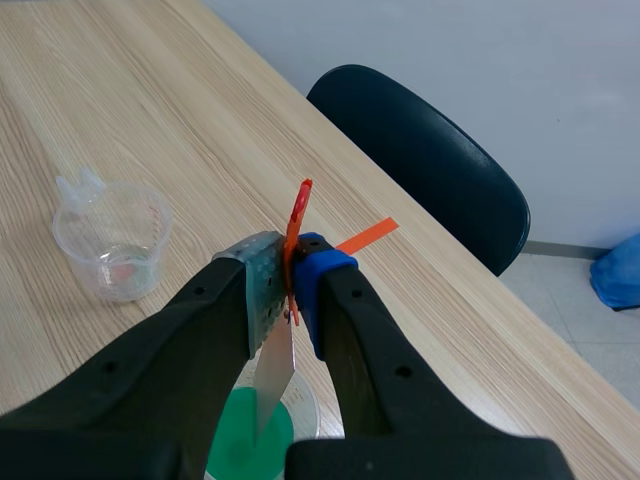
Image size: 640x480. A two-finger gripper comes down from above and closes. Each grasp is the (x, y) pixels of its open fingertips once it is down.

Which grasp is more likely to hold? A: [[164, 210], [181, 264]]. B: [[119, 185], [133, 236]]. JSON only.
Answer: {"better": "B", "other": "finger_hits_object"}

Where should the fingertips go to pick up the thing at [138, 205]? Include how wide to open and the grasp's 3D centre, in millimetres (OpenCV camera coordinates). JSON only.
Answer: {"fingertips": [[48, 237], [99, 231]], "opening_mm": 40, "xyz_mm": [-224, -3, 346]}

